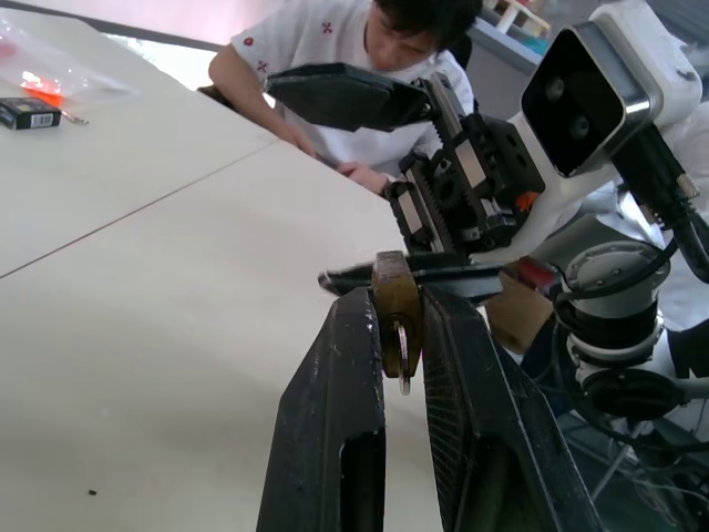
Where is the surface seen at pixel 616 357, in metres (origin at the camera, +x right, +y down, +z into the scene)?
(0.178, 0.061, 0.293)

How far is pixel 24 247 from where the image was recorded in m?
0.28

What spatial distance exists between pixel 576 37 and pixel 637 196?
56mm

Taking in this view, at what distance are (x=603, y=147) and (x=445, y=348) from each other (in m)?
0.11

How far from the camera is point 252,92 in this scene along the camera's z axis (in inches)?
37.20

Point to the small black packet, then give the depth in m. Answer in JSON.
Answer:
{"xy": [30, 111], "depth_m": 0.376}

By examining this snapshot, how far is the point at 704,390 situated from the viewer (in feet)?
0.94

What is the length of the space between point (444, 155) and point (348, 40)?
34.66 inches

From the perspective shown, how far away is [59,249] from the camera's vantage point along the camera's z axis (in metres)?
0.29

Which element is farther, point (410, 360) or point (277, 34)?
point (277, 34)

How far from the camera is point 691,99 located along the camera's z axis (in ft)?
0.43

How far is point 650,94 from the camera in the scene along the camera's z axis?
0.426ft

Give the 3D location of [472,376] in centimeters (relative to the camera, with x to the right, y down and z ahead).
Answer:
(1.8, 1.6, 6.5)

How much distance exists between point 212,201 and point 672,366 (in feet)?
1.34

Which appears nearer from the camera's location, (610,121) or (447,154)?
(610,121)

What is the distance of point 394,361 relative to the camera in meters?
0.10

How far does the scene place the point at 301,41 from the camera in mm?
950
